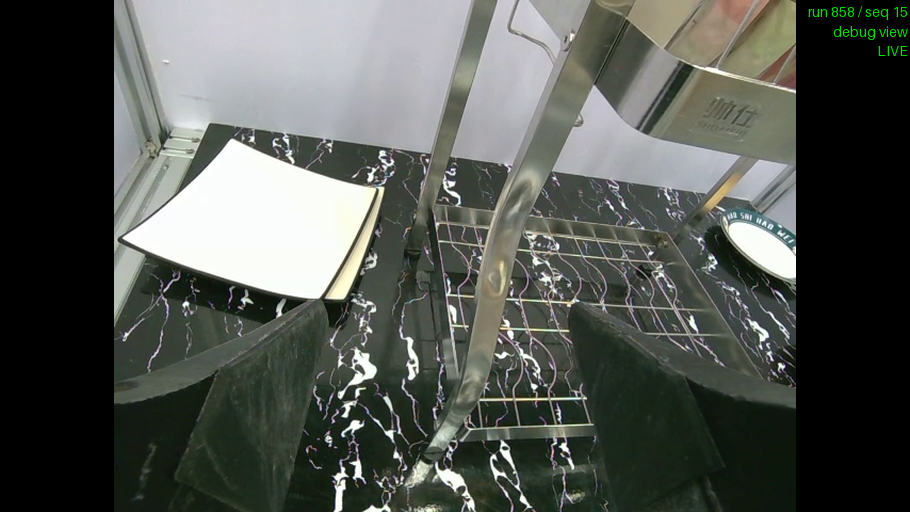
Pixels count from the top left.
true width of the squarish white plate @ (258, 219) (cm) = 22.5
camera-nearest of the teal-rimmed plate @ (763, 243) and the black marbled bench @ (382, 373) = black marbled bench
